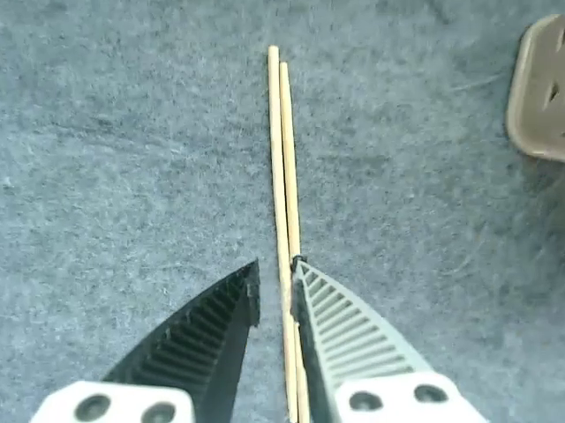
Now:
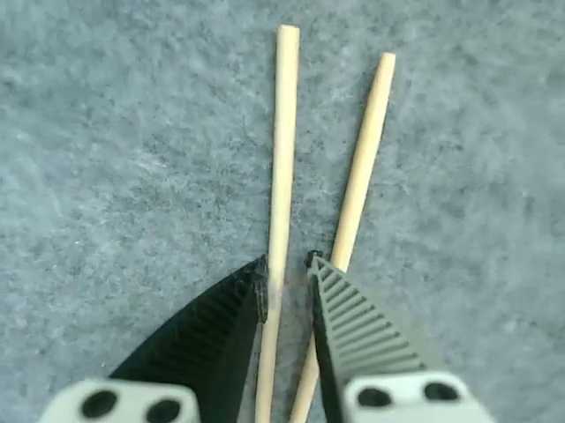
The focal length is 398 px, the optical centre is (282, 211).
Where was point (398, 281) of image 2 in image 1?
[335, 185]
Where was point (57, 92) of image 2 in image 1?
[125, 121]
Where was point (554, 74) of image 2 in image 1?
[376, 49]
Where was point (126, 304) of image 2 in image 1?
[175, 242]
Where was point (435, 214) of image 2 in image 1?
[342, 138]
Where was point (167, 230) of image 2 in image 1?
[192, 186]
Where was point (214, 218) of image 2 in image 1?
[218, 171]
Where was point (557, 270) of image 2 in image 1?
[427, 154]
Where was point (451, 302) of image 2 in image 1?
[372, 192]
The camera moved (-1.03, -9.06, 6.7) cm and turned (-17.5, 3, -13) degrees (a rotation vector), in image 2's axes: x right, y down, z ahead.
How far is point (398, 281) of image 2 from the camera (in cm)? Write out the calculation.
In image 1: (335, 185)
Lens distortion: small
Corrected for the turn = (335, 185) rotated by (17.5, -3, 13) degrees = (336, 69)
Shift in y = 69 - 281 = -212 px
Pixels from centre = 69 - 211 = -142 px
Depth = (focal length * move down - pixels from centre * move ahead) / shift = (398 * (-9.06) - (-142) * 6.7) / (-212) = (-3605.88 - (-951.4)) / (-212) = -2654.48 / (-212) = 12.5 cm
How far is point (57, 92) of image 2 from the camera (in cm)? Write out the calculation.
In image 1: (125, 121)
Lens distortion: small
Corrected for the turn = (125, 121) rotated by (17.5, -3, 13) degrees = (119, -68)
Shift in y = -68 - 92 = -160 px
Pixels from centre = -68 - 211 = -279 px
Depth = (focal length * move down - pixels from centre * move ahead) / shift = (398 * (-9.06) - (-279) * 6.7) / (-160) = (-3605.88 - (-1869.3)) / (-160) = -1736.58 / (-160) = 10.9 cm
